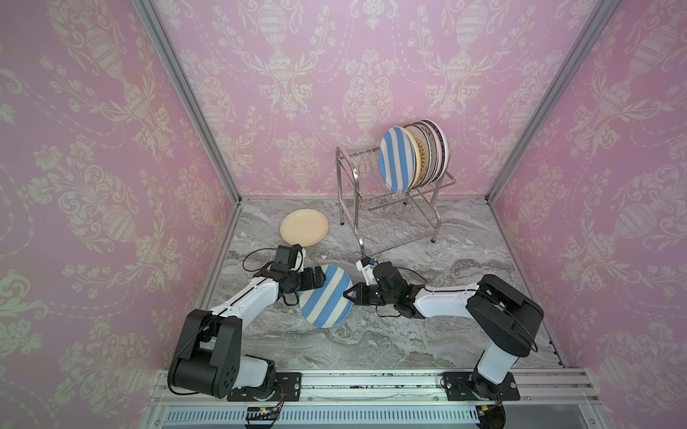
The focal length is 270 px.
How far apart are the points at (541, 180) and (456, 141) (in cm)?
33.2
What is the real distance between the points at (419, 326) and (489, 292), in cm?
38.8
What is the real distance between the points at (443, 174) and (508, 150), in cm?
45.4
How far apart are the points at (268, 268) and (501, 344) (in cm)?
56.2
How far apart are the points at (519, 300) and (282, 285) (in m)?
0.513
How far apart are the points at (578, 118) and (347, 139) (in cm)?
74.1
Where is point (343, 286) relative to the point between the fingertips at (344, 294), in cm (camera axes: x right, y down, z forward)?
-0.3, -2.3, 1.7
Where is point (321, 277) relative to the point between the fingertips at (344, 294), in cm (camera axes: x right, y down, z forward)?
-7.0, -6.4, -3.9
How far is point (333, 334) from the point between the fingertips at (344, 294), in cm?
13.1
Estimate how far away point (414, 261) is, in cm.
102.3
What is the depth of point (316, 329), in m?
0.865
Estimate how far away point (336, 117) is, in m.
0.971
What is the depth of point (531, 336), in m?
0.466
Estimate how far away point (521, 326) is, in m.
0.447
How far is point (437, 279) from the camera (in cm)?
97.3
